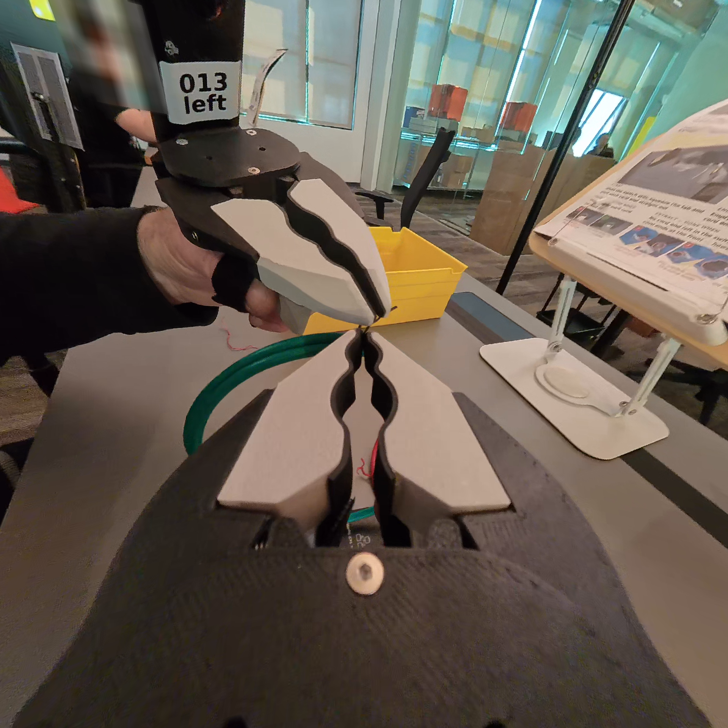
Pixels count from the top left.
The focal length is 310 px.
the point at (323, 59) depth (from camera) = 158.2 inches
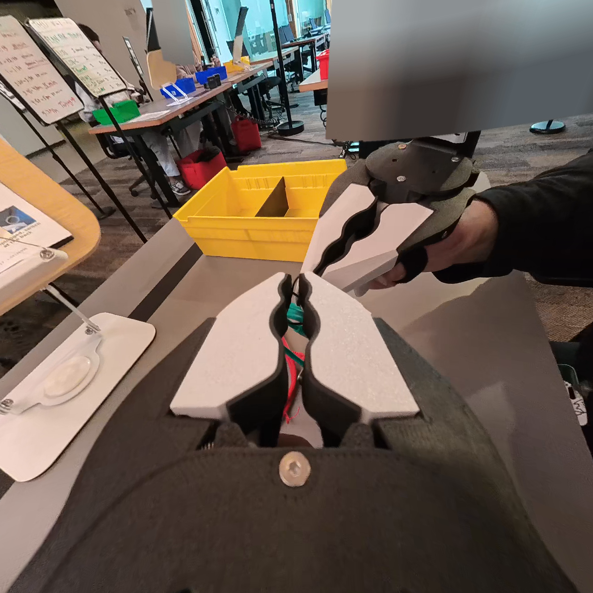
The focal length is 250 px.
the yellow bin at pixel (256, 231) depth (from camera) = 16.8 inches
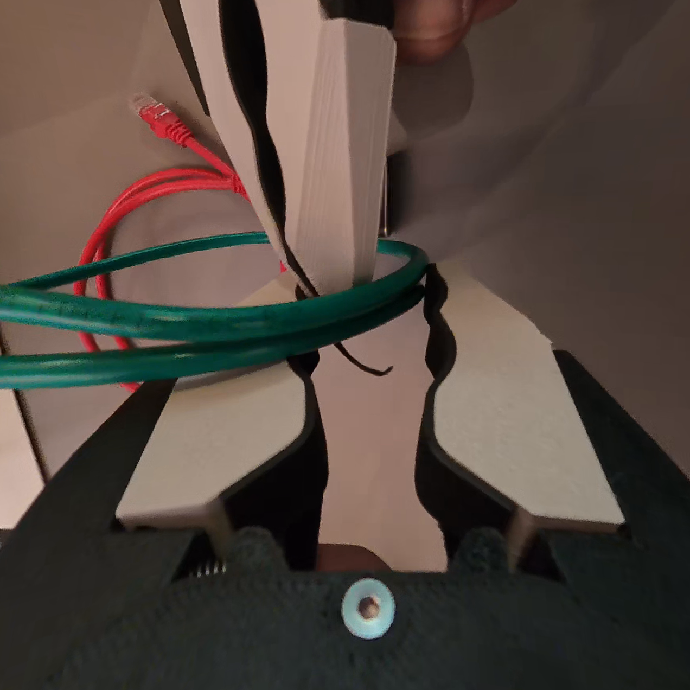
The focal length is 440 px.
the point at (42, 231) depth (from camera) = 12.1 inches
